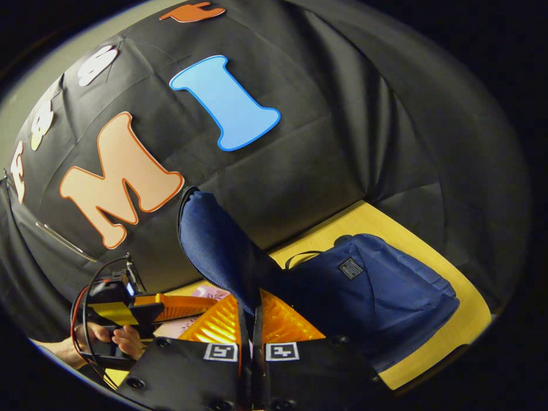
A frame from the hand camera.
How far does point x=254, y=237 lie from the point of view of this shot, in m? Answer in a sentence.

From where the picture was taken, point x=254, y=237 is about 0.559 m away.

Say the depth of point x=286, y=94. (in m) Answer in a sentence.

The distance from the camera to point x=286, y=94 is 0.402 m.

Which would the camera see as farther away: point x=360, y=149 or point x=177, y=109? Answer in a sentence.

Between point x=360, y=149 and point x=177, y=109, the more distant from the lens is point x=360, y=149.

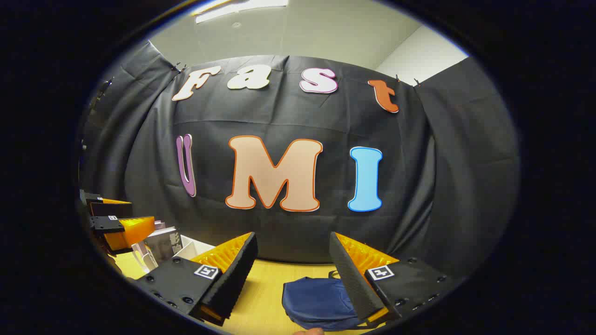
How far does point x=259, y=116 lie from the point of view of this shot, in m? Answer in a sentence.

From where the picture was taken, point x=259, y=116 is about 0.657 m away.

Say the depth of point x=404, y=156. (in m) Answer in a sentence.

The distance from the camera to point x=404, y=156 is 0.696 m.

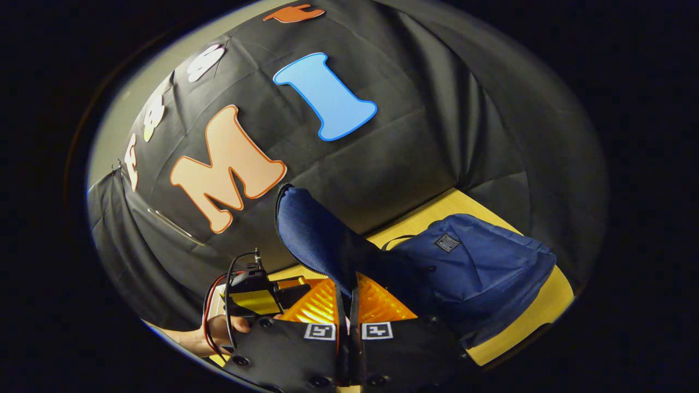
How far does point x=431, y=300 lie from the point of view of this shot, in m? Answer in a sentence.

From where the picture was taken, point x=431, y=300 is about 0.216 m away.

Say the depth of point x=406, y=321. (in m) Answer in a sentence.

The distance from the camera to point x=406, y=321 is 0.065 m.

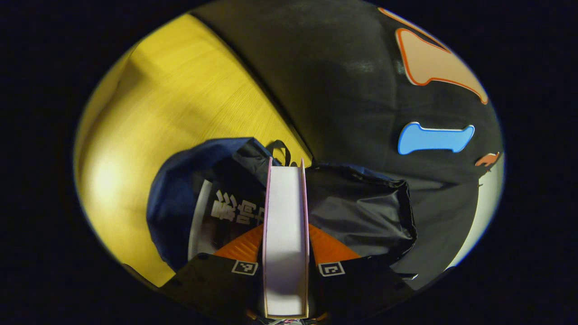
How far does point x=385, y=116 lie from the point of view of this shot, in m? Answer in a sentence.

From where the picture was taken, point x=385, y=116 is about 0.232 m away.

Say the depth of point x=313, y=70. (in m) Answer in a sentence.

The distance from the camera to point x=313, y=70 is 0.198 m.

